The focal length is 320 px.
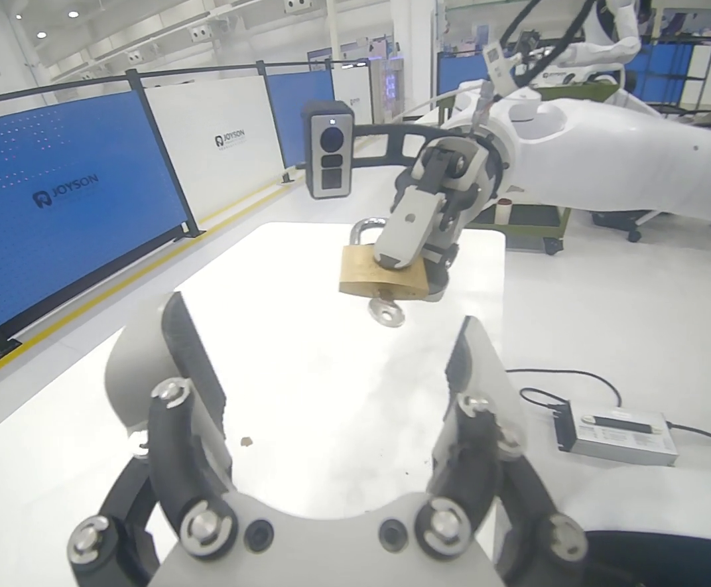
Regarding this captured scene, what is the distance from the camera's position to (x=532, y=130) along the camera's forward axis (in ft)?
0.993

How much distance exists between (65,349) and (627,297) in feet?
8.774

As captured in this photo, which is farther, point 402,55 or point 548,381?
point 402,55

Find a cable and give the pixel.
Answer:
(620, 396)

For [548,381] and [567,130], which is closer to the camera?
[567,130]

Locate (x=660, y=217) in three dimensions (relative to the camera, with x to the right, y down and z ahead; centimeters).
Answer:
(191.6, -47.8, 199.3)

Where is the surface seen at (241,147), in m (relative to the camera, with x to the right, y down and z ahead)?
(-1.039, -1.336, 2.889)

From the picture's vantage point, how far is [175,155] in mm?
2290

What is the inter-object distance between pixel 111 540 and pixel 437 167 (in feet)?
0.652

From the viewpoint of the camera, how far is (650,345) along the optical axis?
1.168 metres

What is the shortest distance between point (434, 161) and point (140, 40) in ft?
18.502

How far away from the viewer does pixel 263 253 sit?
0.698 m

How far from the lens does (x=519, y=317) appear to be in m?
1.358

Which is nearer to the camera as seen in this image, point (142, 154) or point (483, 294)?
point (483, 294)

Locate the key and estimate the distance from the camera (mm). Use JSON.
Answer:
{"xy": [387, 314], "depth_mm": 168}

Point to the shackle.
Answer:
[363,227]

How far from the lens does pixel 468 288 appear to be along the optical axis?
1.681 ft

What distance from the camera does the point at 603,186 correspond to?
0.294 meters

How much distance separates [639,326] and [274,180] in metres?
3.239

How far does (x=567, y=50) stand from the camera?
1.655 meters
